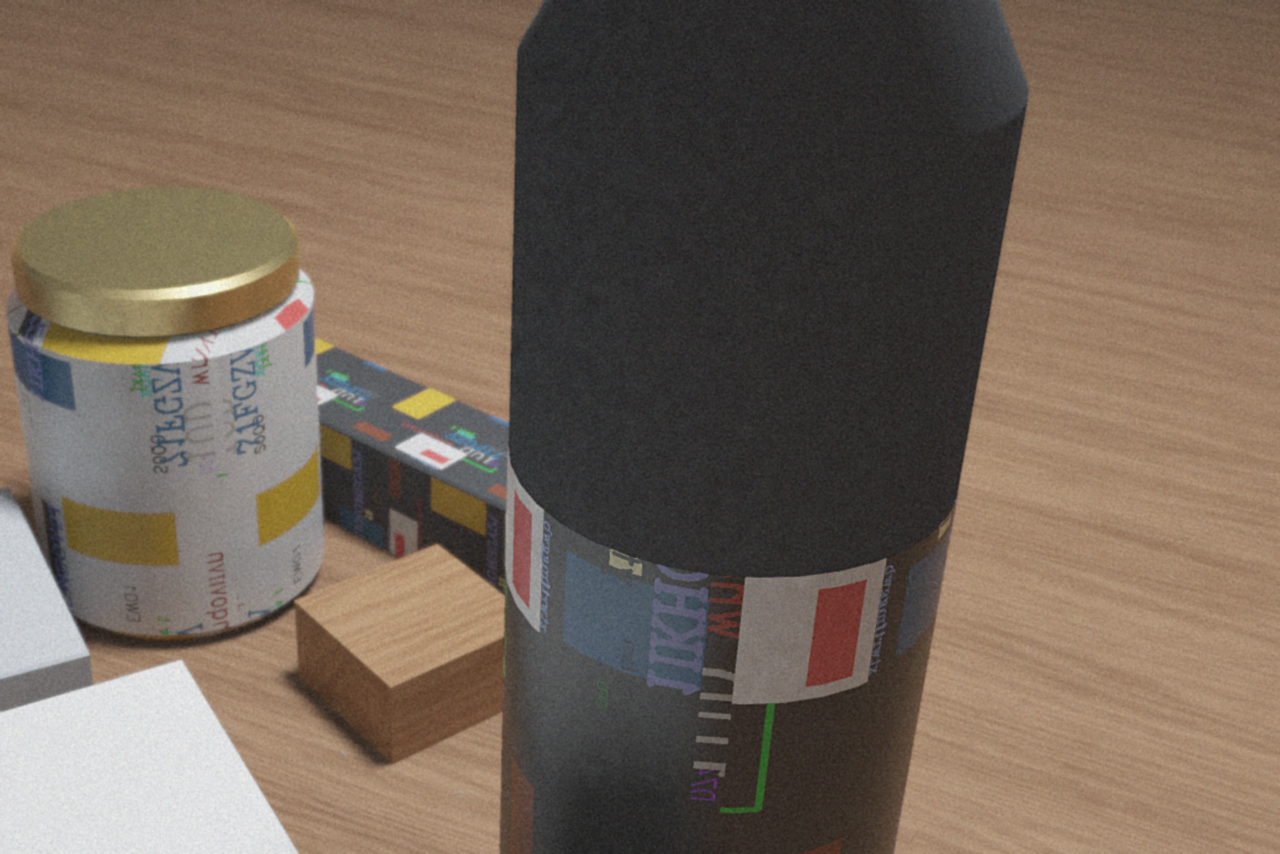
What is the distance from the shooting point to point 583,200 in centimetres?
26.3

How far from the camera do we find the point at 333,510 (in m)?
0.568

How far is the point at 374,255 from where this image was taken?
2.545 ft

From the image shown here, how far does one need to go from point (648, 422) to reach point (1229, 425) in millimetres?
469

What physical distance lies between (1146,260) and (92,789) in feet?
2.048

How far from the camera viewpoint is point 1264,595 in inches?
22.31

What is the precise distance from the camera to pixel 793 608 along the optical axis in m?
0.287

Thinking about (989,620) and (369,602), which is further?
(989,620)

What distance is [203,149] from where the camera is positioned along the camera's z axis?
0.886 m

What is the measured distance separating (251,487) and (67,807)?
6.16 inches

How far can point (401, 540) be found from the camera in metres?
0.551

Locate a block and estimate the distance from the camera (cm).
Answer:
(405, 651), 46.6 cm

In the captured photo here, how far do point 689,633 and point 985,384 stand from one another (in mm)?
432

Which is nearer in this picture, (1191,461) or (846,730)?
(846,730)

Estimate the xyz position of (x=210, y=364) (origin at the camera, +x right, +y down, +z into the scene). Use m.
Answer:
(-0.121, -0.018, 0.463)

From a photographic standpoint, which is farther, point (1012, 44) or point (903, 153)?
point (1012, 44)

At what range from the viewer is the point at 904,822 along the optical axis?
0.457m

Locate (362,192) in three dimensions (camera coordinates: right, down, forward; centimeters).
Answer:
(-14.3, -12.1, 84.5)
